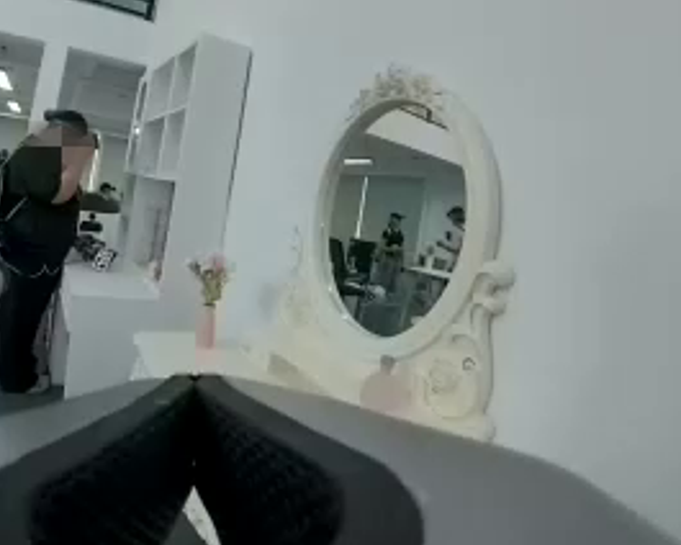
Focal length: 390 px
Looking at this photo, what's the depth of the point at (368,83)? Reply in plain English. The point at (368,83) has a depth from the camera of 97.2 centimeters.
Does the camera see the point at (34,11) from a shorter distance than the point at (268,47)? no
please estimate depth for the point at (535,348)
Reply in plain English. The camera depth at the point at (535,348) is 71.1 centimeters.
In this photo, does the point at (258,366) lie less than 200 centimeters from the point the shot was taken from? yes
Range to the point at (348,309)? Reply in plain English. Measured from the camera, the point at (348,309) is 106.7 centimeters away.
